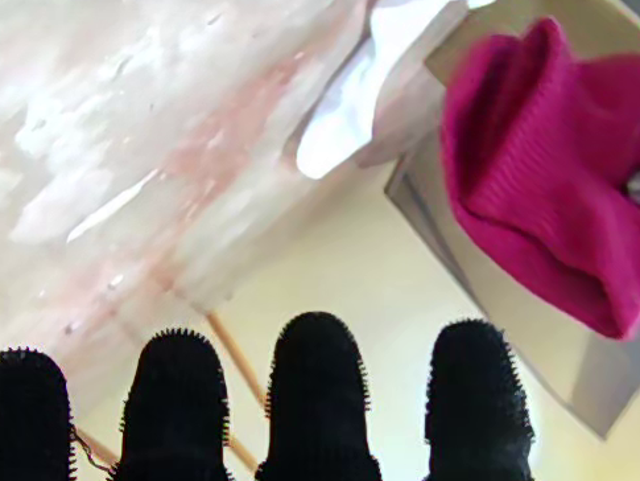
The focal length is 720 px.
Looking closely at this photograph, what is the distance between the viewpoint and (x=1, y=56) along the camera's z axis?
16.4 centimetres

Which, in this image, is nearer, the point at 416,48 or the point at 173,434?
the point at 173,434

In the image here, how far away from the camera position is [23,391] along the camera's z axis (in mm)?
102

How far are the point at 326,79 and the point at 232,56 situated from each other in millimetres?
116

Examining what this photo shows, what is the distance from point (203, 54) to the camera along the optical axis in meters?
0.24

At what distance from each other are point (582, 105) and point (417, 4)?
14.6cm

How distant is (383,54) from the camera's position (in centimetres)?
41.3

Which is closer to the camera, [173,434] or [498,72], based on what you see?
[173,434]

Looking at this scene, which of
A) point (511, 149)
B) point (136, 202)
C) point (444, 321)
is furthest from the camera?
point (444, 321)

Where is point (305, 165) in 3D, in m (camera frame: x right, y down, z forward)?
(-0.009, -0.046, 0.461)

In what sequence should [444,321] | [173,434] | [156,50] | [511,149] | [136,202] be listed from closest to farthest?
[173,434]
[156,50]
[511,149]
[136,202]
[444,321]

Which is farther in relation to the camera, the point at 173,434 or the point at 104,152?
the point at 104,152

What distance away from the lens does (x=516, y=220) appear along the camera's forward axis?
0.27m

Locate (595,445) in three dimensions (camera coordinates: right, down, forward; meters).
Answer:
(0.305, 0.227, 0.777)

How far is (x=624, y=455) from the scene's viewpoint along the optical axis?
2.564 feet

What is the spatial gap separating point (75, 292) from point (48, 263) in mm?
57

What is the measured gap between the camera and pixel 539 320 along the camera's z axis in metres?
0.81

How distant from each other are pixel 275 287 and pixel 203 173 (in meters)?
0.39

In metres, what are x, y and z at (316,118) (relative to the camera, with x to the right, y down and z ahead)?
(-0.002, -0.067, 0.408)

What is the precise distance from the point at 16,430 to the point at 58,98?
0.12 meters

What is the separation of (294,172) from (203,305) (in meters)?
0.19

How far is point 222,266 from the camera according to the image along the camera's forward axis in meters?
0.54

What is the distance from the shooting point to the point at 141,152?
263mm
